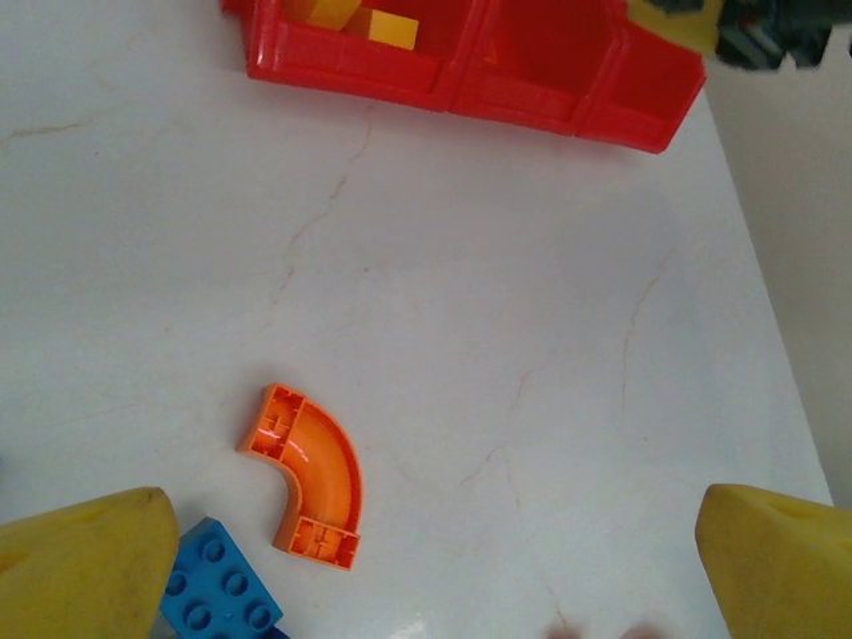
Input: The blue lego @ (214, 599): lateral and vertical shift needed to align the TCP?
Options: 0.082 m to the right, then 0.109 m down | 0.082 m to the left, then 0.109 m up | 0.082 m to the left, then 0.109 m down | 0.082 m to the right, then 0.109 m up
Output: 0.082 m to the left, then 0.109 m down
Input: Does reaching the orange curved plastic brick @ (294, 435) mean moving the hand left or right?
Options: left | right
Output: left
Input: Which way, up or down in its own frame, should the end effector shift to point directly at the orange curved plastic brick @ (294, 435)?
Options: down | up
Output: down
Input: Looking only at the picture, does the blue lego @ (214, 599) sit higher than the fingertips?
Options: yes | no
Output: no
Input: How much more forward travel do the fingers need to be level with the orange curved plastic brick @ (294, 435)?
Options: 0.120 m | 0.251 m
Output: 0.120 m
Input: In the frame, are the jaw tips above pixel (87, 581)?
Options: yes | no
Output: yes
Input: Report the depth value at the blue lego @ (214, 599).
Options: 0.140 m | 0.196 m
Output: 0.196 m
